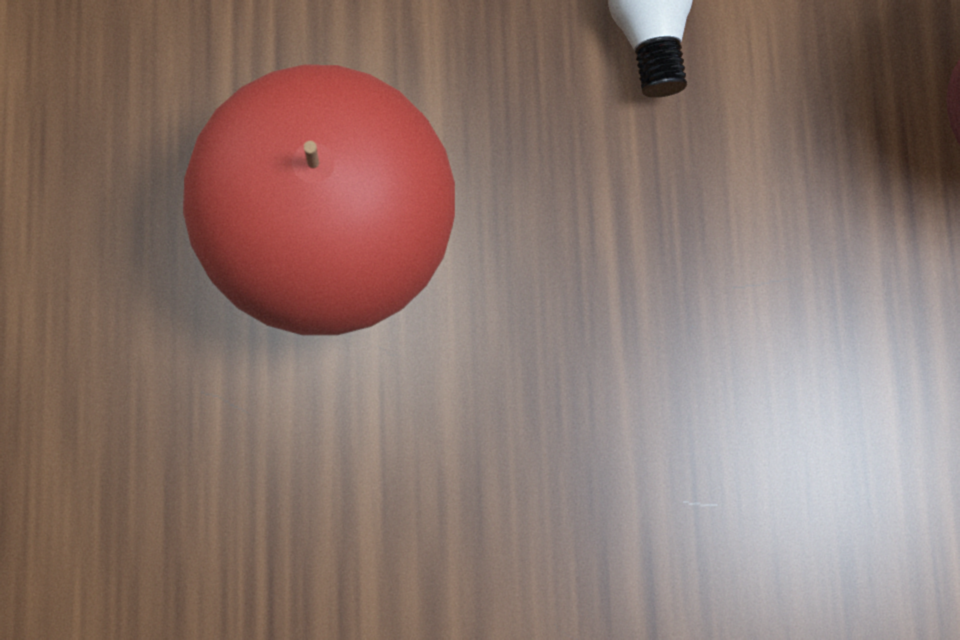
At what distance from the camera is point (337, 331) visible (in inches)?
10.86

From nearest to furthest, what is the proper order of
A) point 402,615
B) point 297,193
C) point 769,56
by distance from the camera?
point 297,193, point 402,615, point 769,56

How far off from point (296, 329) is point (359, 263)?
2.6cm

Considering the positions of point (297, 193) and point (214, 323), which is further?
point (214, 323)

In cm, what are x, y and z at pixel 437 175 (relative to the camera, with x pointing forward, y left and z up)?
(26.9, 0.9, 3.2)

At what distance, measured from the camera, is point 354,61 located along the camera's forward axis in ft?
1.048

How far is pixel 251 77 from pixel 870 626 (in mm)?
208

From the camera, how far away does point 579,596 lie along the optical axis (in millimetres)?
298

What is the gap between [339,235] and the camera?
10.05 inches

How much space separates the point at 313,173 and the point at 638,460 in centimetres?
11.1

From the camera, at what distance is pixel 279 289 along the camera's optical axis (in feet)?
0.855

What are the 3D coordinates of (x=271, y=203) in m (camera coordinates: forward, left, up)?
(0.254, 0.043, 0.024)

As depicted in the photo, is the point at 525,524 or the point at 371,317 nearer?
the point at 371,317

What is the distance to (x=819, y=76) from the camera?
0.328m

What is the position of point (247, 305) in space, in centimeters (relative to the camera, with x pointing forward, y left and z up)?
(27.0, 5.1, 0.3)

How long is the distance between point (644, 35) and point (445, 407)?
0.106 meters

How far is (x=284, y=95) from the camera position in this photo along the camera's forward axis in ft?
0.857

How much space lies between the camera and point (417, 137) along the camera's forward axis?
26.6 cm

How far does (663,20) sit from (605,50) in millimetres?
22

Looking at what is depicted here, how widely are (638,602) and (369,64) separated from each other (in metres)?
0.152

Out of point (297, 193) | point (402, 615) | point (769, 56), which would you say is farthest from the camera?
point (769, 56)

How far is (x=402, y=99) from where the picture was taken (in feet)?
0.896
